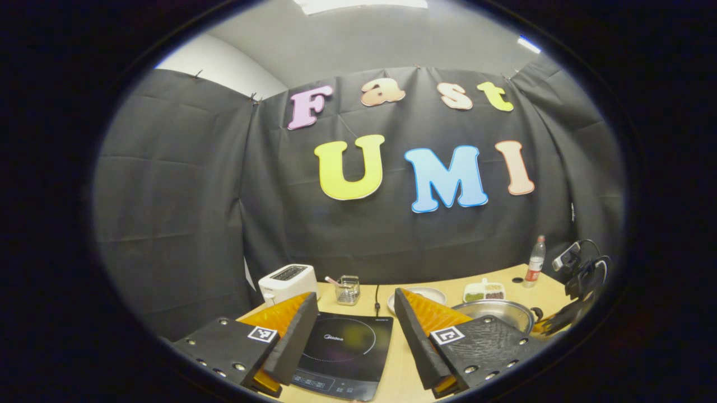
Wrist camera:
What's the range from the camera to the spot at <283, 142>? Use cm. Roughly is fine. 92 cm
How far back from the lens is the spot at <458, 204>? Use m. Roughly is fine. 0.72 m
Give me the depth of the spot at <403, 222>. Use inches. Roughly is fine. 30 in
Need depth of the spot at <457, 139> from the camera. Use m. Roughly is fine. 0.75 m
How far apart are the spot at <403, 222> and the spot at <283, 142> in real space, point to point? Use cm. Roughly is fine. 82 cm
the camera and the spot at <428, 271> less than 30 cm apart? no
